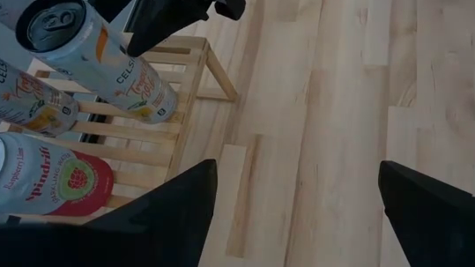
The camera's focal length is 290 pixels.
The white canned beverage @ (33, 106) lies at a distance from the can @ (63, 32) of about 14.9 cm.
